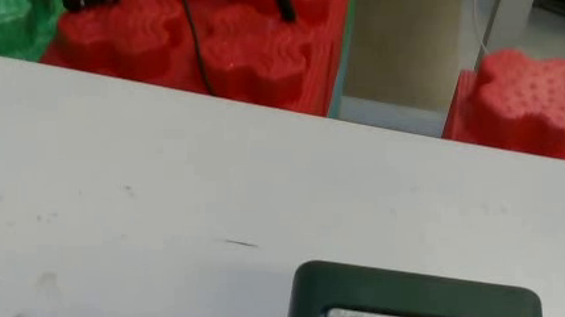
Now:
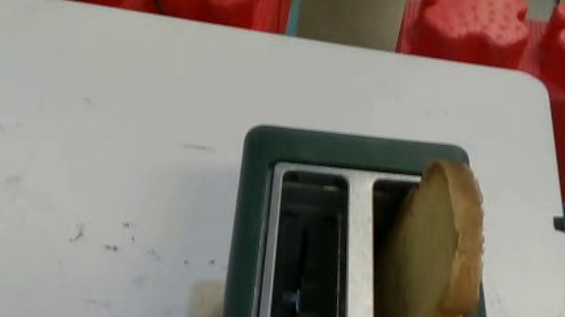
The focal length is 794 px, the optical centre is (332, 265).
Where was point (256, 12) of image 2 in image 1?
[304, 85]
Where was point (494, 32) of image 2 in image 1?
[554, 113]
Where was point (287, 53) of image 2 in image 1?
[337, 139]
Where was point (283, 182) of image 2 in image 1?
out of view
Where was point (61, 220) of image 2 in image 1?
out of view
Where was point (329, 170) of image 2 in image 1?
out of view
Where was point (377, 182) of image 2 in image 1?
out of view
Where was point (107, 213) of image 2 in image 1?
out of view
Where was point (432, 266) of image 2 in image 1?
out of view
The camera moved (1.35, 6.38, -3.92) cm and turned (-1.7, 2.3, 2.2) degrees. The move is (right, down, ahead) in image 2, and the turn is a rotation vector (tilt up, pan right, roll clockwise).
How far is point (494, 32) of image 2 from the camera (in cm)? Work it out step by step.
Same point in image 1: (554, 113)
Lens distortion: small
With the camera's turn undone = (554, 113) rotated by (1.7, -2.3, -2.2) degrees = (515, 82)
Parallax in y = 82 − 32 = 50 px
Pixels from centre = 82 − 265 = -183 px
Depth = (focal length × move down − pixels from centre × move ahead) ÷ parallax = (794 × 6.38 − (-183) × (-3.92)) ÷ 50 = (5065.72 − 717.36) ÷ 50 = 4348.36 ÷ 50 = 87.0 cm
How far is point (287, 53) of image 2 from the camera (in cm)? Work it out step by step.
Same point in image 1: (337, 139)
Lens distortion: small
With the camera's turn undone = (337, 139) rotated by (1.7, -2.3, -2.2) degrees = (300, 115)
Parallax in y = 115 − 53 = 62 px
Pixels from centre = 115 − 265 = -150 px
Depth = (focal length × move down − pixels from centre × move ahead) ÷ parallax = (794 × 6.38 − (-150) × (-3.92)) ÷ 62 = (5065.72 − 588) ÷ 62 = 4477.72 ÷ 62 = 72.2 cm
